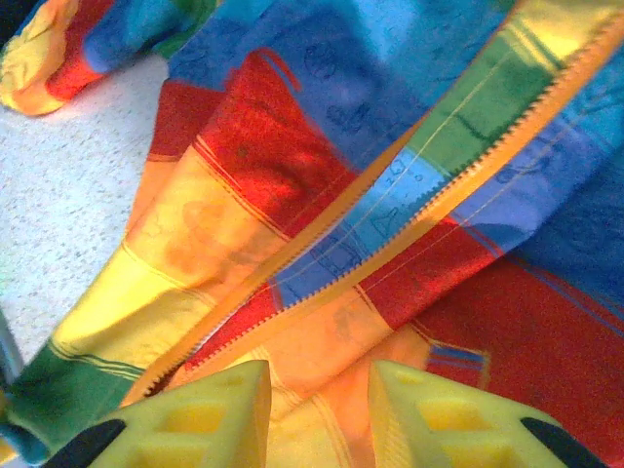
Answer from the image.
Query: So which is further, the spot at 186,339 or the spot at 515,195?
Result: The spot at 186,339.
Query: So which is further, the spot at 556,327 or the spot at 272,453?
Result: The spot at 272,453.
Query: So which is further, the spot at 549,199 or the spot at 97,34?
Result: The spot at 97,34.
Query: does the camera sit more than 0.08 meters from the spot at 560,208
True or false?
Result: True.
